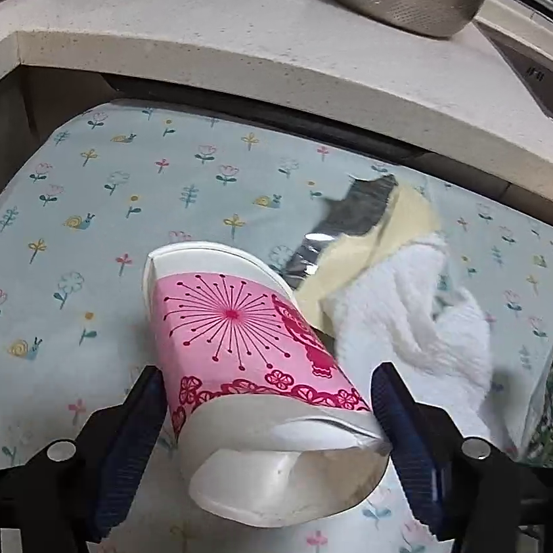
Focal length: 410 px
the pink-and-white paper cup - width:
48 mm
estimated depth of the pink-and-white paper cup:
83 mm
